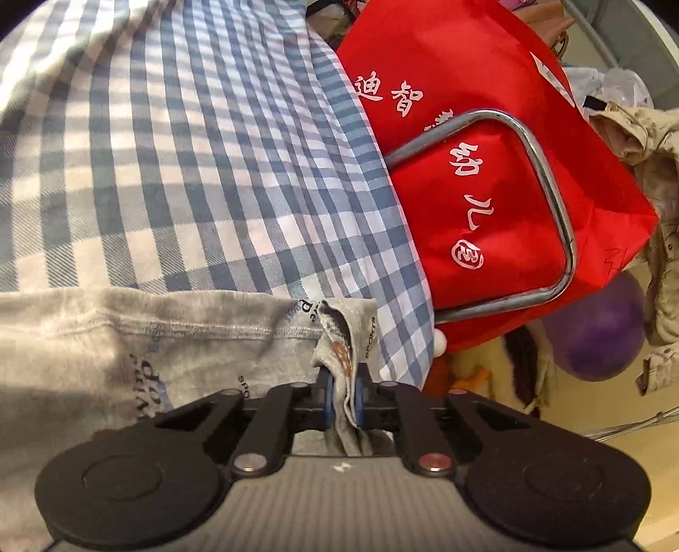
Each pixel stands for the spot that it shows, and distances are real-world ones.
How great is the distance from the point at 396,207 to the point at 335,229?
137 mm

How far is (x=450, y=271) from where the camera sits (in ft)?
1.35

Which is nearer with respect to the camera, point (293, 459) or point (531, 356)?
point (293, 459)

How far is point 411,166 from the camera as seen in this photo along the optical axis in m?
0.40

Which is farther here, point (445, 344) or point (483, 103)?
point (445, 344)

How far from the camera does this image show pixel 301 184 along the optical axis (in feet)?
0.90

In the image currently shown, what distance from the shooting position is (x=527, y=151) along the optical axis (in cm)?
29.5

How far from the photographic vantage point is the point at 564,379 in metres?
0.74

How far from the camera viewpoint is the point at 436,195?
384 millimetres

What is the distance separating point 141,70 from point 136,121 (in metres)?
0.05

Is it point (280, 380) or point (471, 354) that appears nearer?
point (280, 380)

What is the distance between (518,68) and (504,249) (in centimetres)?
24.7

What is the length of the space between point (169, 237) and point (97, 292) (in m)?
0.06

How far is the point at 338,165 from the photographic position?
1.117ft

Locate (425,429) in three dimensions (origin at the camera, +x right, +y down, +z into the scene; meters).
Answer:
(0.019, 0.033, 0.069)

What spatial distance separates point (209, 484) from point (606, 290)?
81.2 centimetres

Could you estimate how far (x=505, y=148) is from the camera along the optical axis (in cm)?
31.2

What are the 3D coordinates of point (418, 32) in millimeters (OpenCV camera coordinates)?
(99, -346, 303)

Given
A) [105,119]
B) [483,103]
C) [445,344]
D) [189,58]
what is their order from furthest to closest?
[445,344], [483,103], [189,58], [105,119]

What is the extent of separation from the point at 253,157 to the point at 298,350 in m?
0.15

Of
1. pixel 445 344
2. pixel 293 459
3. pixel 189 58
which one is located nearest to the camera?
pixel 293 459

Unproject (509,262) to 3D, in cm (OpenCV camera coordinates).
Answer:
(21.7, -4.0, 37.1)

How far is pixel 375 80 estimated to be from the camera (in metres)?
0.37
